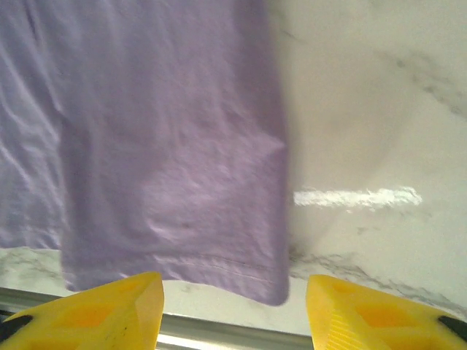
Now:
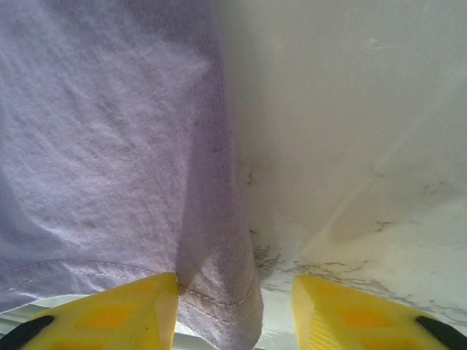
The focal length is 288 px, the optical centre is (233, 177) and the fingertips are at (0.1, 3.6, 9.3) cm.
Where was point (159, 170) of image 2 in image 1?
[244, 193]
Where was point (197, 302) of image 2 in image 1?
[253, 272]
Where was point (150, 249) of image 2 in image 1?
[225, 241]
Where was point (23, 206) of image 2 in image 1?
[145, 211]
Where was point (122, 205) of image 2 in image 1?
[212, 213]
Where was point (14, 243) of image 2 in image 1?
[128, 237]
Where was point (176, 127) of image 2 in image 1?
[261, 171]
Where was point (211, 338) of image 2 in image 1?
[259, 297]
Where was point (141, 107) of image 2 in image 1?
[246, 160]
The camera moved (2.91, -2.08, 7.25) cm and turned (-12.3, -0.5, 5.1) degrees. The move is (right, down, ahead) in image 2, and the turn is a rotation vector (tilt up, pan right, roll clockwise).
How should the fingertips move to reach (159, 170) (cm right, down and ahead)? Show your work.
Match in image 1: (244, 193)
Lens distortion: small
With the camera's turn undone = (244, 193) rotated by (12.3, 0.5, -5.1) degrees = (245, 130)
Disparity in x = 245 - 159 = 86 px
Pixels from centre = 245 - 233 = 12 px
Depth = (focal length * move right - pixels from centre * move ahead) / disparity = (288 * 2.91 - 12 * 7.25) / 86 = (838.08 - 87) / 86 = 751.08 / 86 = 8.7 cm
Right of the camera = (x - centre x) * depth / focal length = (159 - 233) * 8.7 / 288 = -2.2 cm
Down from the camera = (y - centre y) * depth / focal length = (170 - 177) * 8.7 / 288 = -0.2 cm
Offset = (right, down, depth) - fingertips = (-2.2, -0.2, 8.7) - (0.1, 3.6, 9.3) = (-2.3, -3.8, -0.6) cm
Between the fingers? no
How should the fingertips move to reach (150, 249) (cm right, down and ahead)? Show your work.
Match in image 1: (225, 241)
Lens distortion: small
With the camera's turn undone = (225, 241) rotated by (12.3, 0.5, -5.1) degrees = (231, 179)
Disparity in x = 231 - 150 = 81 px
Pixels from centre = 231 - 233 = -2 px
Depth = (focal length * move right - pixels from centre * move ahead) / disparity = (288 * 2.91 - (-2) * 7.25) / 81 = (838.08 - (-14.5)) / 81 = 852.58 / 81 = 10.5 cm
Right of the camera = (x - centre x) * depth / focal length = (150 - 233) * 10.5 / 288 = -3.0 cm
Down from the camera = (y - centre y) * depth / focal length = (249 - 177) * 10.5 / 288 = 2.6 cm
Offset = (right, down, depth) - fingertips = (-3.0, 2.6, 10.5) - (0.1, 3.6, 9.3) = (-3.1, -1.0, 1.2) cm
Between the fingers? maybe
